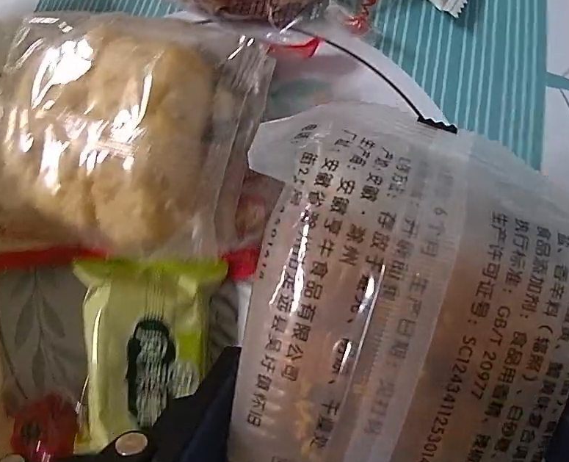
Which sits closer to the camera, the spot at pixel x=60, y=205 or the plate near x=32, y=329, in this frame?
The spot at pixel x=60, y=205.
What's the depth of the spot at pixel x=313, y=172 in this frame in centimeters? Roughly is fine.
Around 9 cm.
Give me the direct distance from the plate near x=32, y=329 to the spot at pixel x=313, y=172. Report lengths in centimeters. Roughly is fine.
Around 14 cm.
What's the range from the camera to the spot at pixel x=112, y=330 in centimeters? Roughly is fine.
Around 13 cm.
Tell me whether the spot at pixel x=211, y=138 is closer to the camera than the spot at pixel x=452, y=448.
No.
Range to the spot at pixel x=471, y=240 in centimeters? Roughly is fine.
Around 8 cm.
